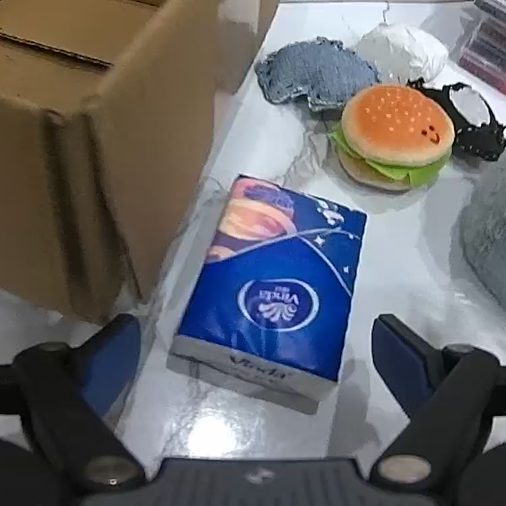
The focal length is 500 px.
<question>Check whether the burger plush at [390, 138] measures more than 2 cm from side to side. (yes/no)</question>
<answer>Yes</answer>
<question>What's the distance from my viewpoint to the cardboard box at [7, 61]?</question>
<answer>It's about 22.5 cm away.</answer>
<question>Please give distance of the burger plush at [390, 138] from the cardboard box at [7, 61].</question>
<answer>18.8 cm</answer>
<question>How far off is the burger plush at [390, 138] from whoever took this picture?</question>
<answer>Its depth is about 20.4 cm.</answer>
